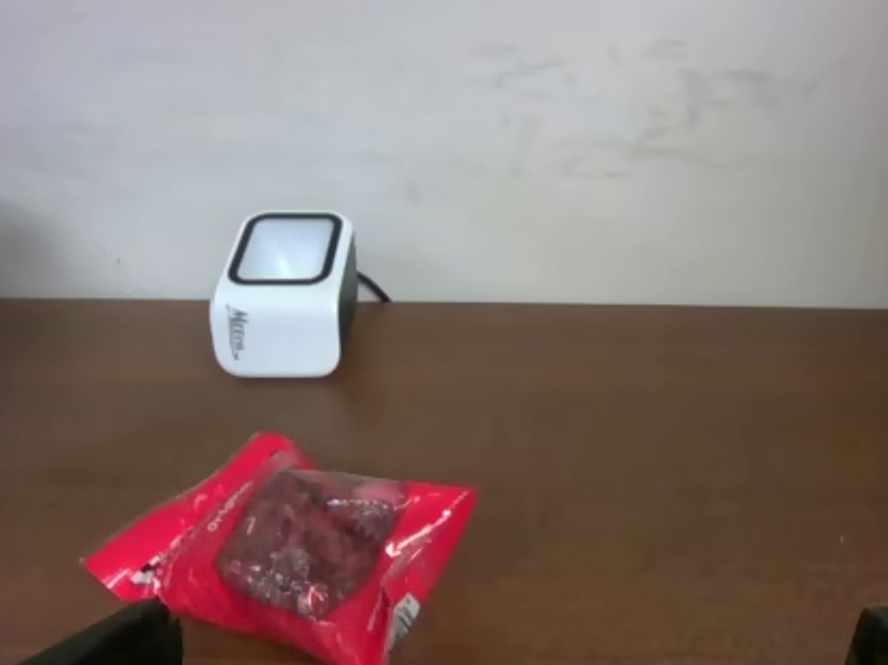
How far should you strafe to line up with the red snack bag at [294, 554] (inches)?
left: 3.6 inches
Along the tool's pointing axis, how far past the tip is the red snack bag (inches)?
6.4 inches
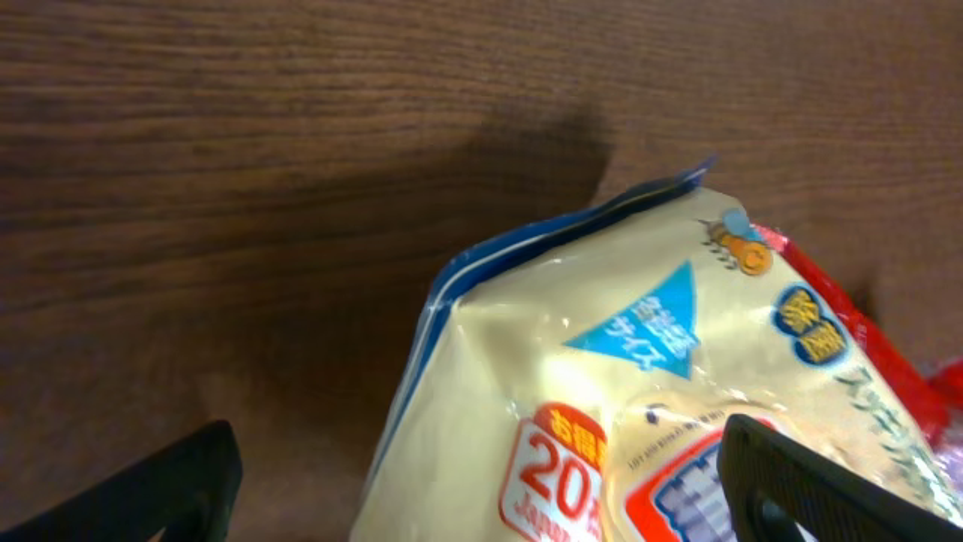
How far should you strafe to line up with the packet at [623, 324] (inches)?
right: 1.2 inches
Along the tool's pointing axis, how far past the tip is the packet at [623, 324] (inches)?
0.6 inches
